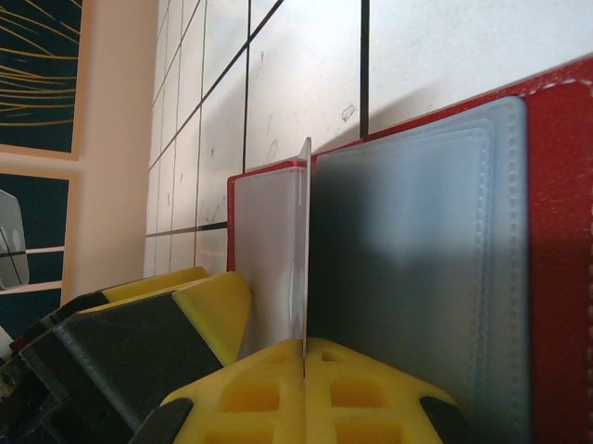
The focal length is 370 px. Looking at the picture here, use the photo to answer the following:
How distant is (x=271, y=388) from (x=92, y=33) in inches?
27.76

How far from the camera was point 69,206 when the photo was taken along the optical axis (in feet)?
1.85

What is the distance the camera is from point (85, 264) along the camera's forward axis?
1.868 feet

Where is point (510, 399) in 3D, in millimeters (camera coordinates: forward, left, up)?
(64, -38, -31)

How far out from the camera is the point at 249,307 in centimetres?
15.1

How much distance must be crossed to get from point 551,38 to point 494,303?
48 mm

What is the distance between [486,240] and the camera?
6.9cm

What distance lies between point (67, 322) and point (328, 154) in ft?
0.31

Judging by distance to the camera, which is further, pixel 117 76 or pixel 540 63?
pixel 117 76

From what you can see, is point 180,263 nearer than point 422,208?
No

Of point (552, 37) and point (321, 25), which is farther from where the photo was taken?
point (321, 25)

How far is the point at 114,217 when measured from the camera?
23.17 inches

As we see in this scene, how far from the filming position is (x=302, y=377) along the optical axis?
71mm

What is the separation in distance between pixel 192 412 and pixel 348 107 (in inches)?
3.72

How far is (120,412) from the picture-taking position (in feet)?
0.37

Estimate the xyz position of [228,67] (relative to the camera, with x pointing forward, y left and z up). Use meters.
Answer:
(0.231, 0.043, 0.100)

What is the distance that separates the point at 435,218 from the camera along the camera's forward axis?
0.259 ft

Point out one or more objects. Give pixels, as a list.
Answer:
- credit card [305, 240]
